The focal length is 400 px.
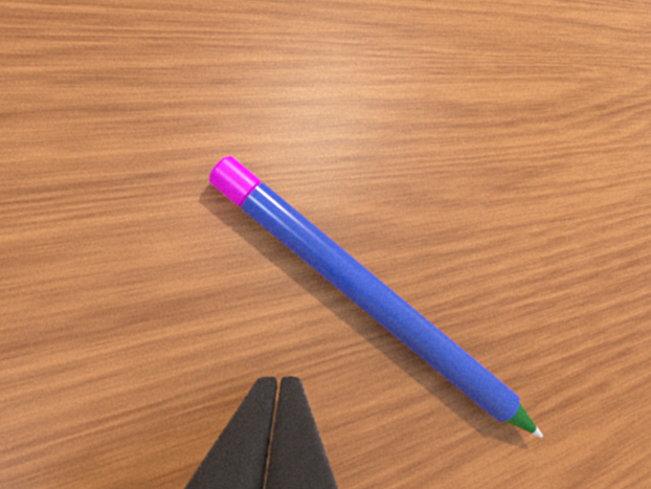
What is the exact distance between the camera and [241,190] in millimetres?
114

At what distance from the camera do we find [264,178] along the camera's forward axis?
0.128m

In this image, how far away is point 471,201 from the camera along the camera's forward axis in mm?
154

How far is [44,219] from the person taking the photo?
0.104 m

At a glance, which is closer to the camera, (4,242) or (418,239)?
(4,242)

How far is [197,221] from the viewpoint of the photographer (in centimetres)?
11.7

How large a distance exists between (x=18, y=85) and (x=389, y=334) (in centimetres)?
12.9

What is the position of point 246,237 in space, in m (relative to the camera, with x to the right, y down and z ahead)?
(-0.024, -0.002, 0.120)

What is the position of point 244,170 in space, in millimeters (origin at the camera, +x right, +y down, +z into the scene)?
(-23, -21, 116)

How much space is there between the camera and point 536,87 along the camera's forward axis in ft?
0.617

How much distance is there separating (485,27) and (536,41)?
31 mm

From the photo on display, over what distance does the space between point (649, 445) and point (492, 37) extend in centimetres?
17.9

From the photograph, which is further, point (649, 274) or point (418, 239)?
point (649, 274)

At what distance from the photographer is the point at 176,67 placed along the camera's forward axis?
13.0cm

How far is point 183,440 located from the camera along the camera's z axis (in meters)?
0.099

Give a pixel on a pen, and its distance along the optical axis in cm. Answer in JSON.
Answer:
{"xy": [368, 292], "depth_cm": 11.7}

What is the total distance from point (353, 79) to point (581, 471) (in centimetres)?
15.8

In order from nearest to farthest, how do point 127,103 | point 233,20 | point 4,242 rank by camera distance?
point 4,242
point 127,103
point 233,20
